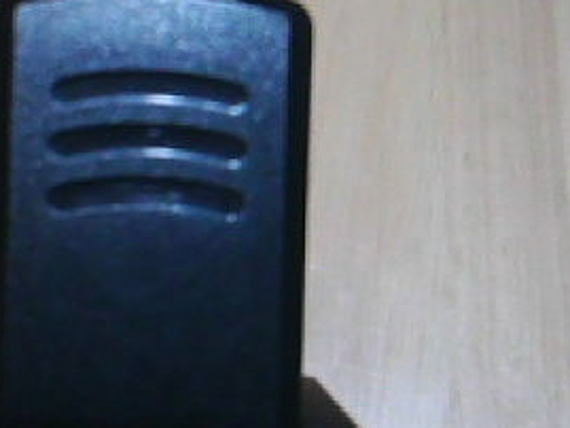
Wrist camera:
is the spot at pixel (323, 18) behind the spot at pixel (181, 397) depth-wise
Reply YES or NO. YES
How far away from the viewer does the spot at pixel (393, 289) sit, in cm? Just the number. 19.8
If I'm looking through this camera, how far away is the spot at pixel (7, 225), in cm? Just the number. 9.8
